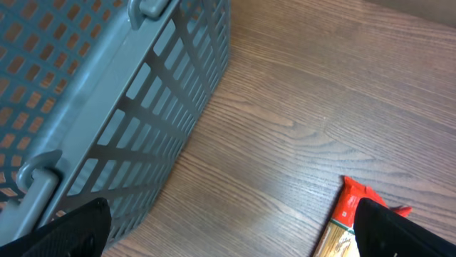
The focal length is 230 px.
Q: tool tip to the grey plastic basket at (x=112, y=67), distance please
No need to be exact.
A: Approximately 4 in.
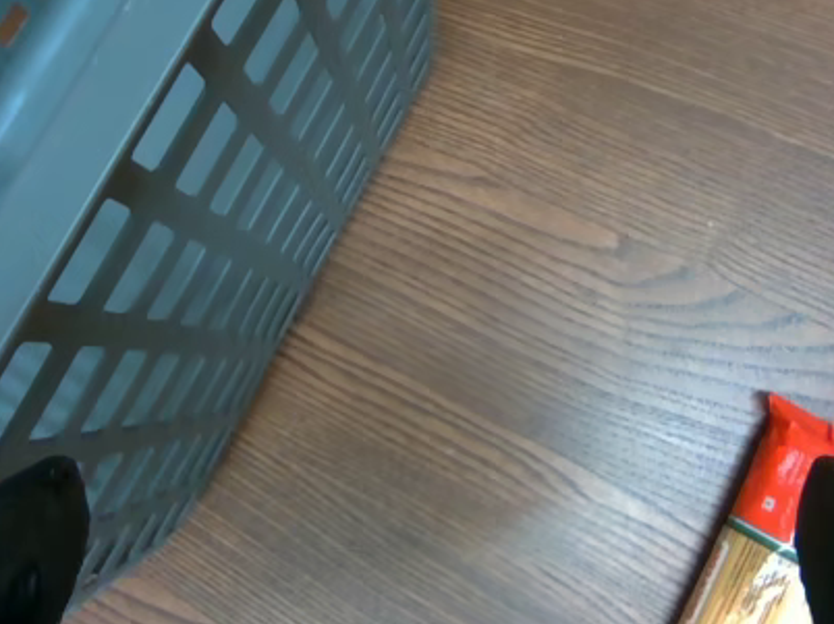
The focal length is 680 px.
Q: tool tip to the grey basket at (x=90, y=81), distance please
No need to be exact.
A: Approximately 4 in.
